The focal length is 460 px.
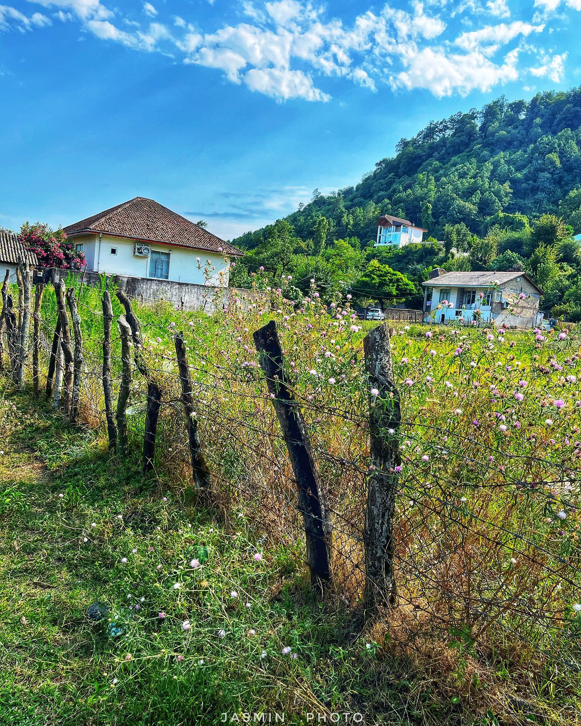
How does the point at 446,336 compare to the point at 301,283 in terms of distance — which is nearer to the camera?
the point at 446,336

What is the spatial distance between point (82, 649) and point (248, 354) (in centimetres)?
231

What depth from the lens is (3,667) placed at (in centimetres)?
206

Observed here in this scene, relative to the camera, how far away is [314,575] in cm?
242

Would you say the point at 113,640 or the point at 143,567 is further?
the point at 143,567

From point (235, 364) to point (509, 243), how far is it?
67.8 meters

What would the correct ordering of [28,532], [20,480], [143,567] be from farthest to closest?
[20,480] → [28,532] → [143,567]

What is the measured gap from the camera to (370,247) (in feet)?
255

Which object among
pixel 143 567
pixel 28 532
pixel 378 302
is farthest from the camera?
pixel 378 302

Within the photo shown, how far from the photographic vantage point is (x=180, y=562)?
8.64ft

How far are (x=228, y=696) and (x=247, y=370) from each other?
195cm

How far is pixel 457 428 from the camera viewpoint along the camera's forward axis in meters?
2.49

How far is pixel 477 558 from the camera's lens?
2.10 metres

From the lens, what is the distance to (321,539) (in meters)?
2.39

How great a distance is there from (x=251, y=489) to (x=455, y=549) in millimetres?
1489

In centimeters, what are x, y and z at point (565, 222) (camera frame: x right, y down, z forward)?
(4248, -2182, 7062)

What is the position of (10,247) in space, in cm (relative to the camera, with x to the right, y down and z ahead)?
(-1748, -722, 2852)

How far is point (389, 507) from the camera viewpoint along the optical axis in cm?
208

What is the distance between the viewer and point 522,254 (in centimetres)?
5928

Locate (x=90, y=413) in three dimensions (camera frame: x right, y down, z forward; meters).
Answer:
(-2.13, 0.54, 4.88)

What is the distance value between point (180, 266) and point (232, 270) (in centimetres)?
1699

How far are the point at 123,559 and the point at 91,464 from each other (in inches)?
65.6

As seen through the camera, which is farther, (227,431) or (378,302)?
(378,302)
